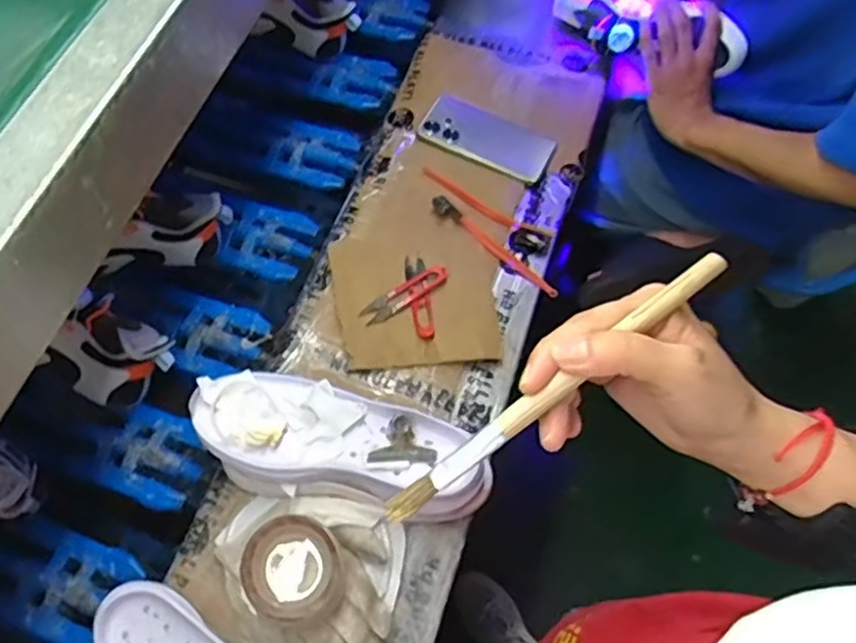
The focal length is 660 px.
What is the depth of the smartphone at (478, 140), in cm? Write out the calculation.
Edges: (426, 114), (547, 167)
True size across the line of sight ~ 16.0 cm
Size in pixels = sqrt((547 - 426)**2 + (167 - 114)**2) = 132 px
Depth = focal length * true size / size in pixels = 660 * 16.0 / 132 = 80.0 cm
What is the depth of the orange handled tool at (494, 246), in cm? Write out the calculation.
Edges: (433, 198), (552, 297)
True size across the line of sight ~ 17.2 cm
Size in pixels = sqrt((552 - 433)**2 + (297 - 198)**2) = 155 px
Depth = focal length * true size / size in pixels = 660 * 17.2 / 155 = 73.2 cm
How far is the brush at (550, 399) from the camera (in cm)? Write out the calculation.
Edges: (375, 526), (722, 259)
True size across the line of sight ~ 20.7 cm
Size in pixels = sqrt((722 - 375)**2 + (526 - 259)**2) = 438 px
Depth = focal length * true size / size in pixels = 660 * 20.7 / 438 = 31.2 cm
